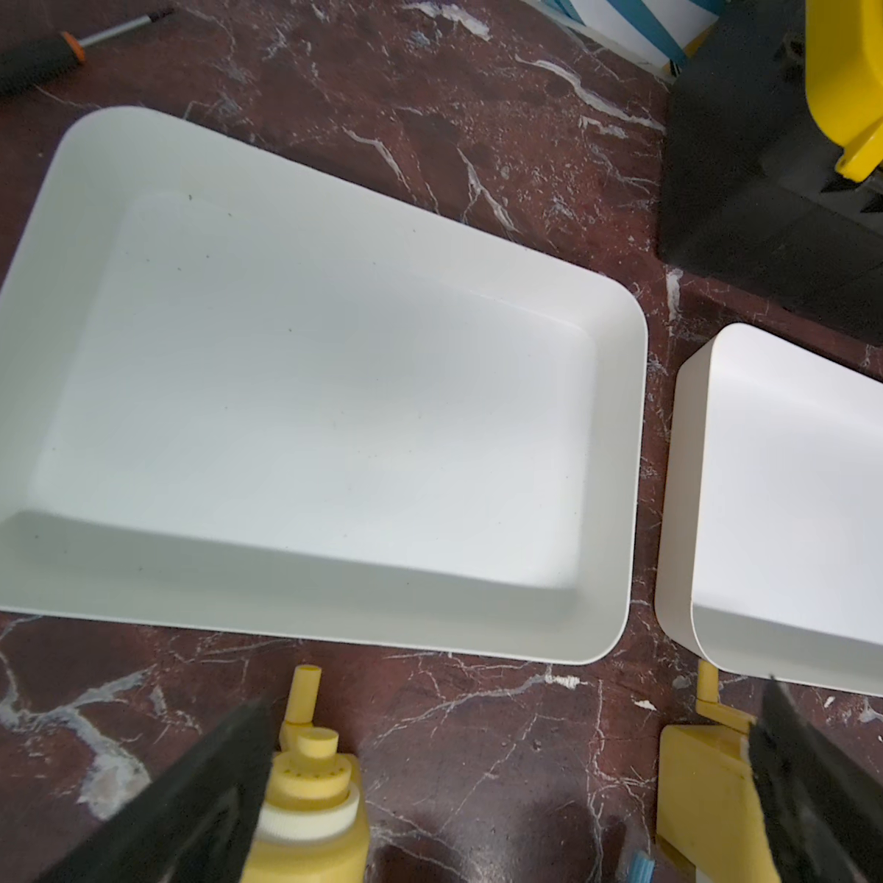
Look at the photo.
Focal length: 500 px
Fingers up or down in cam image for the yellow sharpeners at (307, 809): down
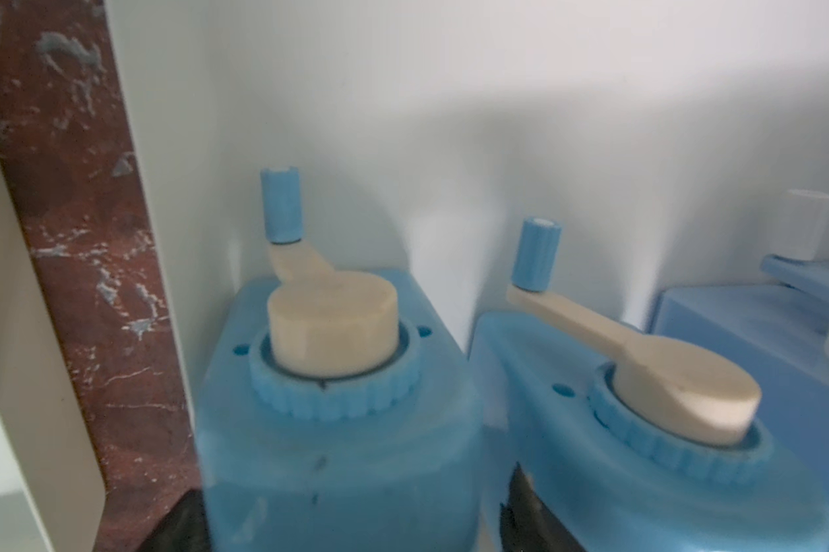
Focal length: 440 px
Fingers up or down in cam image for the white tray at (477, 64): up
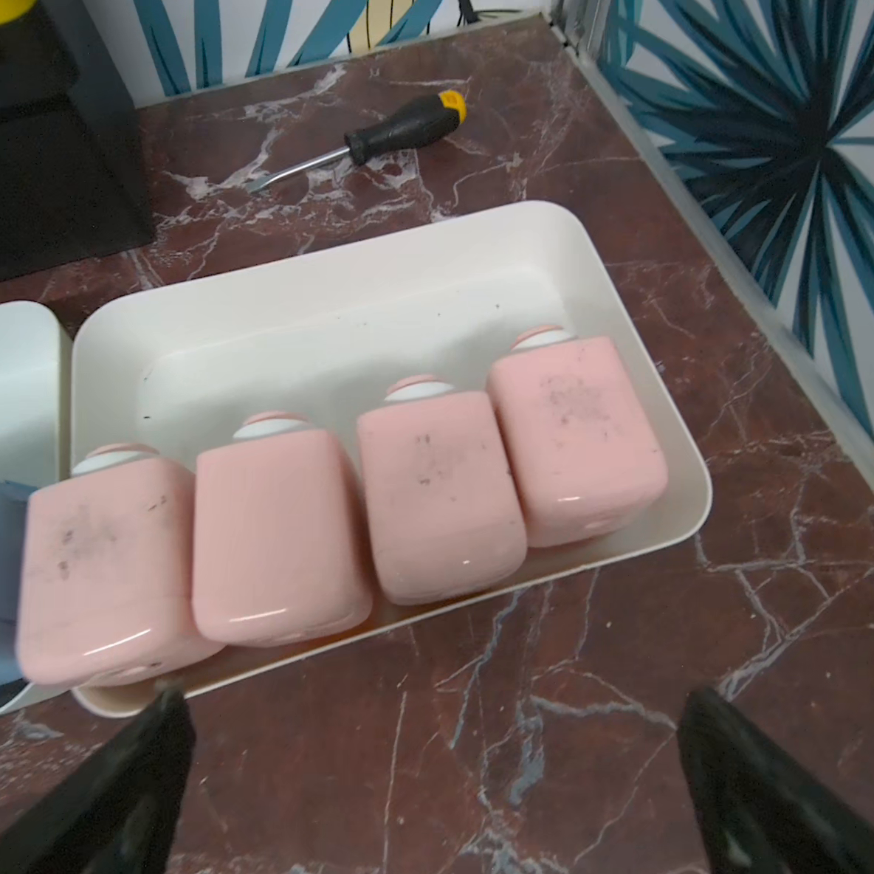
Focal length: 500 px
Fingers up or down in cam image for the black-handled screwdriver at (371, 140): up
